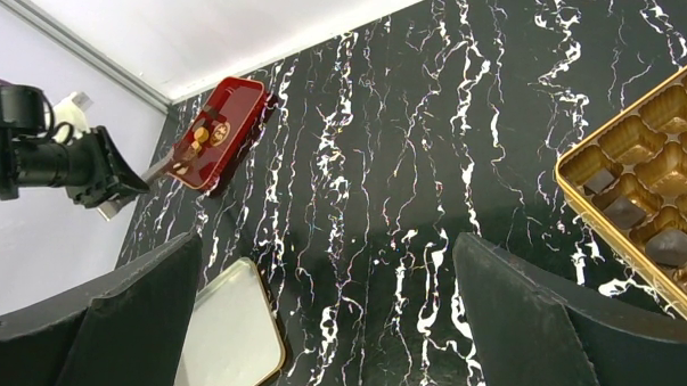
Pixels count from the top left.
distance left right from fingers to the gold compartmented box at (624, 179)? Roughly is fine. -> 11 inches right.
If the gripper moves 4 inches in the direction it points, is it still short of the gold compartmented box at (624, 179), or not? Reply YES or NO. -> YES.
